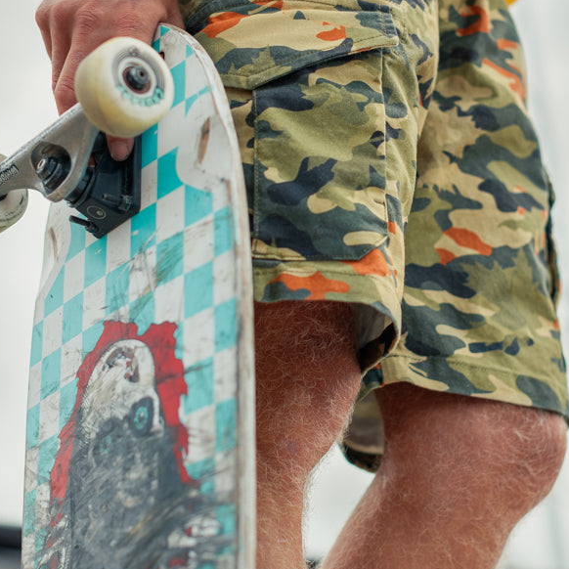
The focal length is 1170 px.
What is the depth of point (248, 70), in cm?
81.1
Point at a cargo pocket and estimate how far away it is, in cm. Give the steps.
Pixel: (309, 123)
Opposite edges: (290, 1), (328, 259)
Span in pixels = sqrt((328 - 290)^2 + (259 - 1)^2) = 261 px
True span: about 18.1 cm
Depth = focal length * true span / span in pixels = 1170 * 18.1 / 261 = 81.1 cm
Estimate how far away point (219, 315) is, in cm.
70.3
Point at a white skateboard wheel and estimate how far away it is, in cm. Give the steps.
Pixel: (124, 87)
Opposite edges: (101, 46), (146, 129)
Span in pixels = sqrt((146 - 101)^2 + (129 - 46)^2) = 94 px
True span: about 6.0 cm
Depth = focal length * true span / span in pixels = 1170 * 6.0 / 94 = 74.7 cm
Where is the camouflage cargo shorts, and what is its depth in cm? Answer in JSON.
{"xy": [384, 148], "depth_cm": 82.0}
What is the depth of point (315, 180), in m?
0.790
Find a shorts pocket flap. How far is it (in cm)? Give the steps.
Pixel: (289, 38)
Opposite edges: (205, 48), (393, 24)
Span in pixels = sqrt((393 - 205)^2 + (48 - 24)^2) = 190 px
True span: about 13.4 cm
Depth = focal length * true span / span in pixels = 1170 * 13.4 / 190 = 82.5 cm
